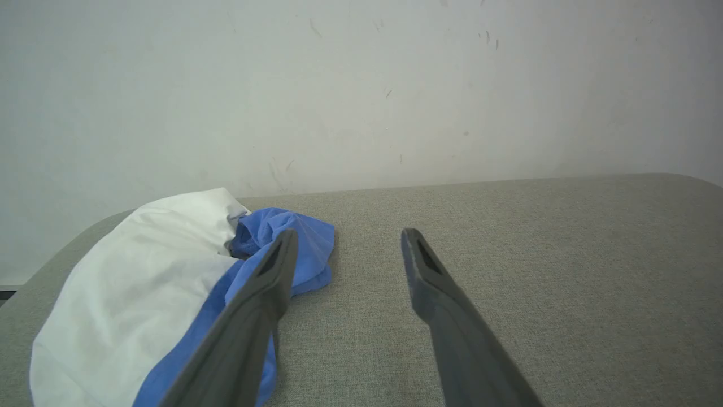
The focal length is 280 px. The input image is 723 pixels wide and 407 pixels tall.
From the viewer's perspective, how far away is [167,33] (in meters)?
0.433

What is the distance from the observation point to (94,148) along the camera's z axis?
0.545 metres

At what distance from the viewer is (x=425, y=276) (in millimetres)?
79

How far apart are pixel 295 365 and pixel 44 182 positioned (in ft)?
2.491

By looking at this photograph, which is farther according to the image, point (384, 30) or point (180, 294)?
point (384, 30)

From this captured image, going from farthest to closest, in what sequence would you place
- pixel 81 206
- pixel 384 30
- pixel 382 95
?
pixel 81 206 → pixel 382 95 → pixel 384 30

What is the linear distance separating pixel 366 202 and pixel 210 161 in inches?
14.15

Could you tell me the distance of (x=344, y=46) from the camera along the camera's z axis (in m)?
0.454

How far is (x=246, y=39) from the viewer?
17.47 inches

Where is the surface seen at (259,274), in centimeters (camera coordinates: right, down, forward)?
(-2.8, 2.2, 8.1)

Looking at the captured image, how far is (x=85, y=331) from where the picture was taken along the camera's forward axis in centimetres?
19.0

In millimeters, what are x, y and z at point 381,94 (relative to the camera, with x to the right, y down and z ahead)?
(43, -188, 500)

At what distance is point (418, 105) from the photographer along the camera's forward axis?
51.4 cm

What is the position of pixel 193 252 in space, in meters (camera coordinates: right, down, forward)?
(-0.152, 0.050, 0.257)

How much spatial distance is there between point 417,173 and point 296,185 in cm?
26.3

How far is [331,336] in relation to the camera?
0.233 metres

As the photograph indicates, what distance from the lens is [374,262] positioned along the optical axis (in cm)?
30.0

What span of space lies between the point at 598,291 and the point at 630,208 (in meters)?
0.195

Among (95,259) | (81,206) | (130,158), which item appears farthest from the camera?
(81,206)

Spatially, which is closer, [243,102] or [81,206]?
[243,102]

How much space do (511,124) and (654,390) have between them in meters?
0.465

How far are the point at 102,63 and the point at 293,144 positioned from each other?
1.136ft
